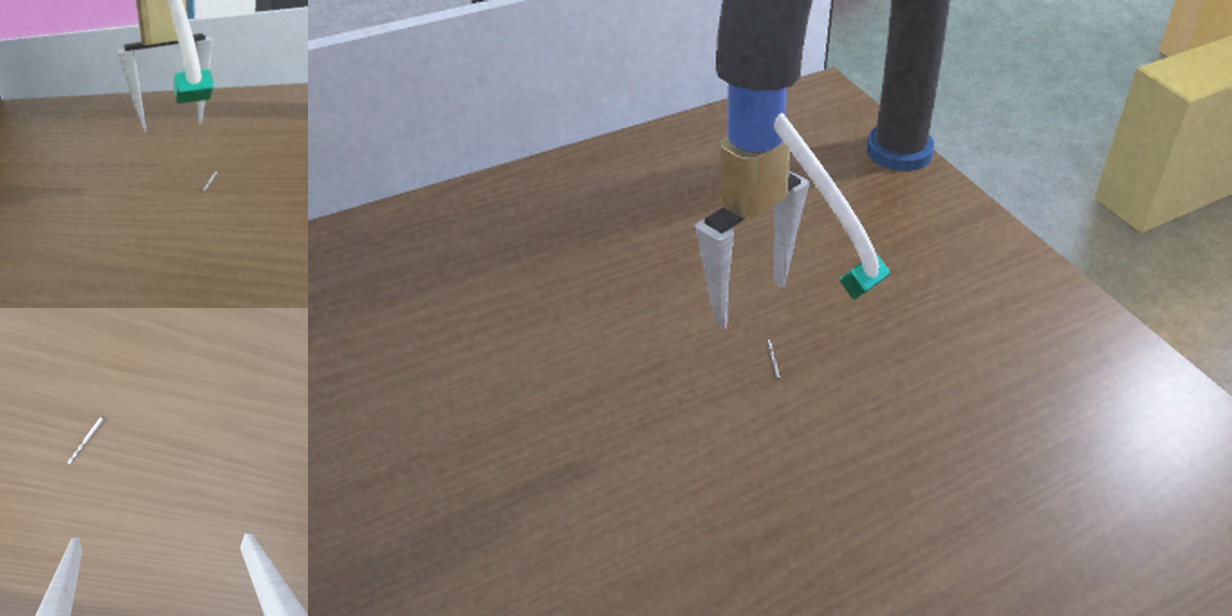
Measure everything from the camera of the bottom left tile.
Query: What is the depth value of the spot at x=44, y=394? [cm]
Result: about 22.1cm
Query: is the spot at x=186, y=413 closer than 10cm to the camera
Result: no
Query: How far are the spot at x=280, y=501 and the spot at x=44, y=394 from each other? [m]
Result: about 0.264m
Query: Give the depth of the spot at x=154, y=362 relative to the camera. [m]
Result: about 0.213m
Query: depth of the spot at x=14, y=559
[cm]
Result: about 33.1cm
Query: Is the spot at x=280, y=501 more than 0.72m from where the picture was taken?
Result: no
